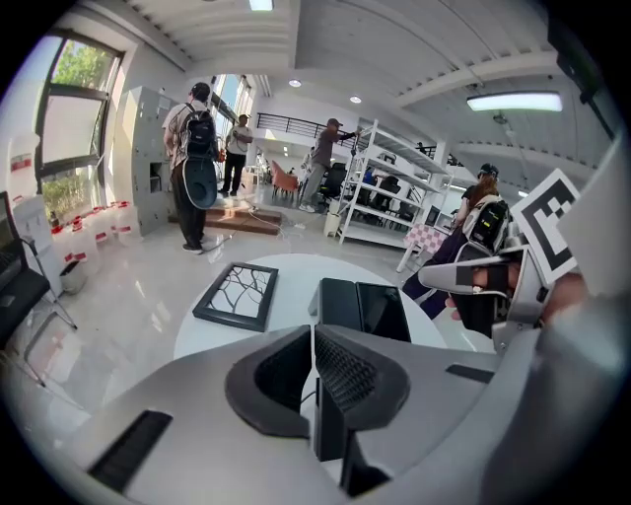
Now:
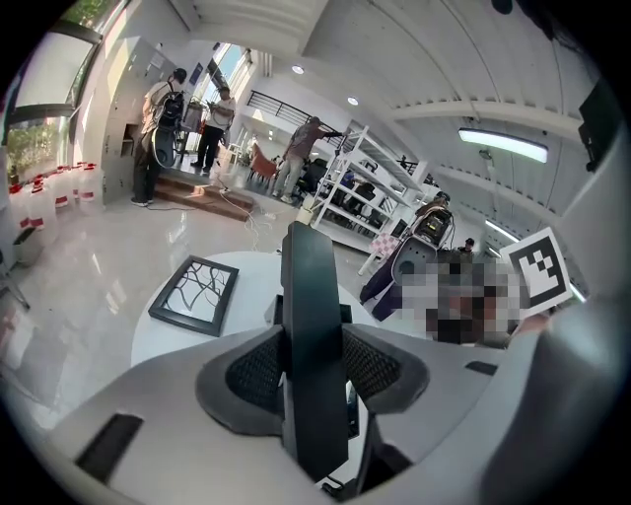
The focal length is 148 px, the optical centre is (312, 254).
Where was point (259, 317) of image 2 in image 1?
[303, 310]
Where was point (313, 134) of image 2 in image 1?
[328, 140]
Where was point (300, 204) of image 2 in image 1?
[326, 210]
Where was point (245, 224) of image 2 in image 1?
[277, 237]
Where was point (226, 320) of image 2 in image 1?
[270, 315]
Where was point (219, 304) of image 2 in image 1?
[262, 301]
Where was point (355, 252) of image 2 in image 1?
[390, 249]
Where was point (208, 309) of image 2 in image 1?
[252, 306]
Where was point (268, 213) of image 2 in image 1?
[297, 224]
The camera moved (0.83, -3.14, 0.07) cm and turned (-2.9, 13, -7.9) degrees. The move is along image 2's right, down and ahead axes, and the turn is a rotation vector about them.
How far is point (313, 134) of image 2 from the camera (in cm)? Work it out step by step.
Same point in image 1: (328, 140)
Lens distortion: too large to triangulate
Depth: about 230.8 cm
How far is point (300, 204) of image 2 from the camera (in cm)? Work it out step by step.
Same point in image 1: (326, 210)
Lens distortion: small
With the camera's turn undone = (326, 210) rotated by (2.9, -13, 7.9) degrees = (299, 202)
Disparity in y = 202 - 204 = -2 px, too small to triangulate
Depth: about 307.2 cm
